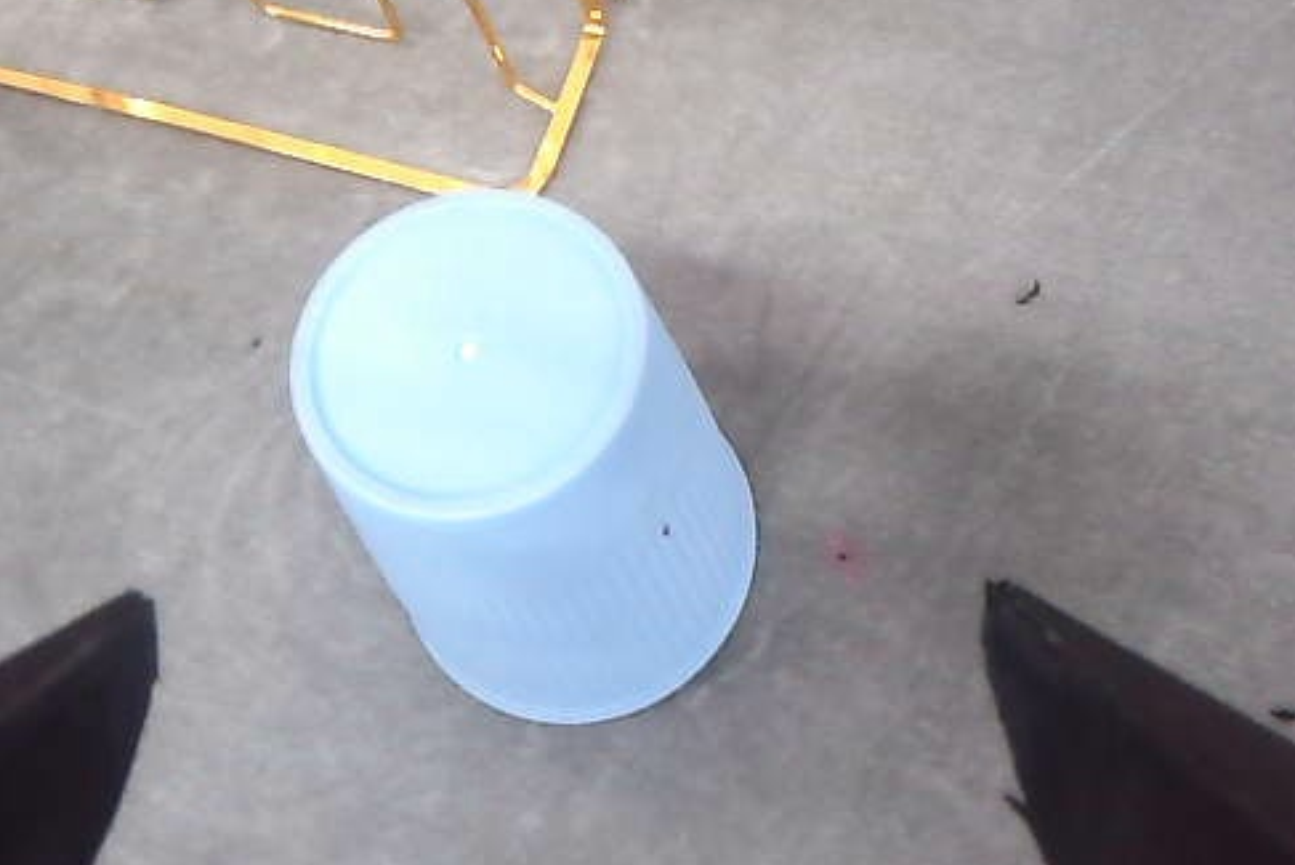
the blue cup seen at (x=514, y=437) how wide
(in cm)
6.0 centimetres
